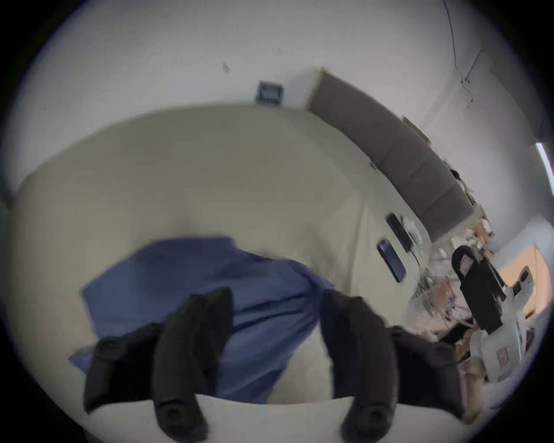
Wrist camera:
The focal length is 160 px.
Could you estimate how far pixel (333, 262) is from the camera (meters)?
The camera is 0.360 meters from pixel (333, 262).

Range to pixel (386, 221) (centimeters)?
I'd say 53.3 centimeters.

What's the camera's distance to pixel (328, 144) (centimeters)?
Somewhere near 66.8 centimeters.

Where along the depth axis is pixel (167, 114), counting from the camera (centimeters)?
That's 47.7 centimeters.

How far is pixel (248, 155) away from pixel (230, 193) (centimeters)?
Close to 16.4 centimeters.

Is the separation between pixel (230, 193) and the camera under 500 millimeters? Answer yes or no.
yes

